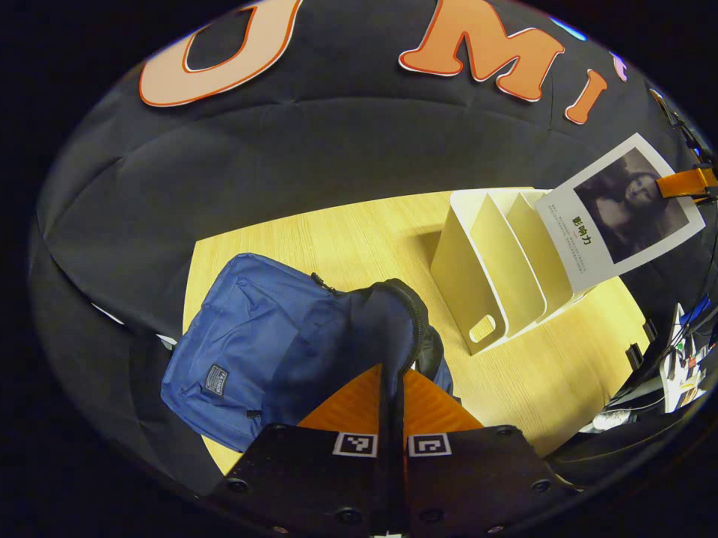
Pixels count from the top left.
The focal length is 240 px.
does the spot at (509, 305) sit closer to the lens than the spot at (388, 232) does yes
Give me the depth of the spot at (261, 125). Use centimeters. It's about 32.1 centimeters away.
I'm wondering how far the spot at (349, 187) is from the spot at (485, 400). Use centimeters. Somewhere around 57.6 centimeters.
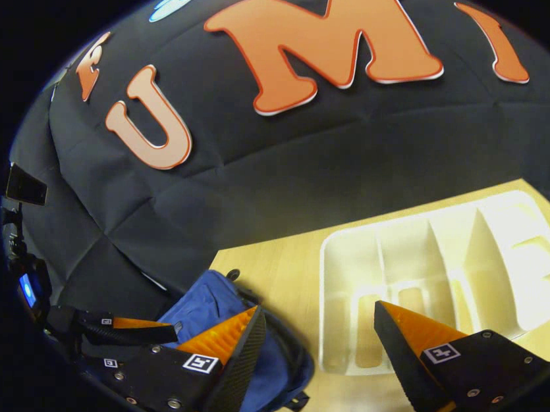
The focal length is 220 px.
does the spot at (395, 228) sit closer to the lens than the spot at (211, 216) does yes
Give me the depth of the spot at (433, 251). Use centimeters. It's about 25.4 centimeters away.
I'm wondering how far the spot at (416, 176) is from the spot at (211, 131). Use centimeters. Somewhere around 47.8 centimeters.
